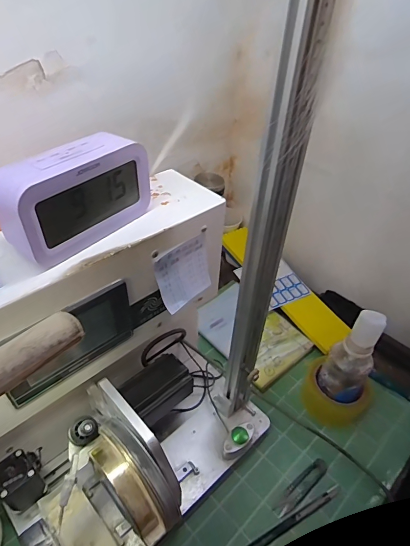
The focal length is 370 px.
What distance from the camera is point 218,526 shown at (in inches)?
18.41

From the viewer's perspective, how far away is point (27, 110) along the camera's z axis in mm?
477

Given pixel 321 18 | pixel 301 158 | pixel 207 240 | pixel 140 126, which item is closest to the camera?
pixel 321 18

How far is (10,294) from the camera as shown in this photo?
28.9 centimetres

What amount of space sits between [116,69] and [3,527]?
0.61m

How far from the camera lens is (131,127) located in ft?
1.86

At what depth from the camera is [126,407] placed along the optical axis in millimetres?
365

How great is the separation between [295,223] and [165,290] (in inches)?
16.97

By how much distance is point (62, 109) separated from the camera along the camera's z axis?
1.652 feet

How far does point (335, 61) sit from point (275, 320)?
503 mm

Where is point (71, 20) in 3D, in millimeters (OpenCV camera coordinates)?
(-166, -312, 460)

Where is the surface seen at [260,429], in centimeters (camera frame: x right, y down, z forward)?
(8.3, 23.5, 54.2)

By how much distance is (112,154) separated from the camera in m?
0.32

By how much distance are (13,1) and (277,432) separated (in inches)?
25.87

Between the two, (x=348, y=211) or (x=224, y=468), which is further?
(x=348, y=211)

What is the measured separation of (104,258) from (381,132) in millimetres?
485

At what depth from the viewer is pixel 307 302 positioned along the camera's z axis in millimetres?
724

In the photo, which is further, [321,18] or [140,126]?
[140,126]

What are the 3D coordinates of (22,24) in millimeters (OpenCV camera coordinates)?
(-214, -290, 434)

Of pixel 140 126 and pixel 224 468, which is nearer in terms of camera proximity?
pixel 224 468

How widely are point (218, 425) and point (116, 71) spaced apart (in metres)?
0.53

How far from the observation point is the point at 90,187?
31.8 centimetres

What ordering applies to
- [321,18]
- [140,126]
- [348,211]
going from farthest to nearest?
[348,211], [140,126], [321,18]
